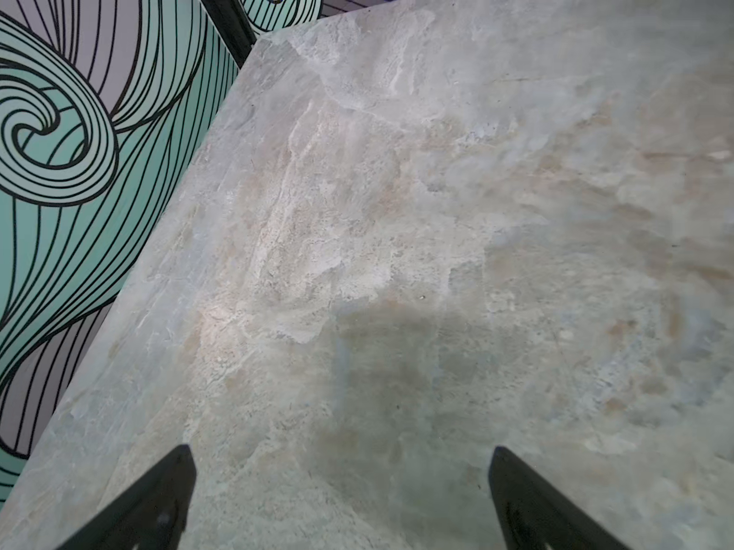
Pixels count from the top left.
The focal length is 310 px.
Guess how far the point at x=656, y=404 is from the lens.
13.6 centimetres

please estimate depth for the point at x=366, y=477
14.8 centimetres

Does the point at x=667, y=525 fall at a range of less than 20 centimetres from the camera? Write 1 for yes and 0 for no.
1

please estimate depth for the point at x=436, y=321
17.4 centimetres

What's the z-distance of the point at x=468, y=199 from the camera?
20.4 centimetres

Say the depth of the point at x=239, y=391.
18.3 centimetres

